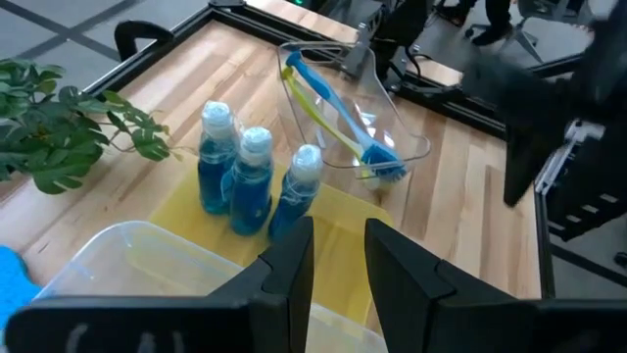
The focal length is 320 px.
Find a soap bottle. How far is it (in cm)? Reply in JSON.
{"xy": [301, 179], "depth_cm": 31.2}
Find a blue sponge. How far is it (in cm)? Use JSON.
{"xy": [18, 289], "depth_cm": 31.9}
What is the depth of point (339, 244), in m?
0.439
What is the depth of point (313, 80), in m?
0.515
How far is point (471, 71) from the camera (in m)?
0.230
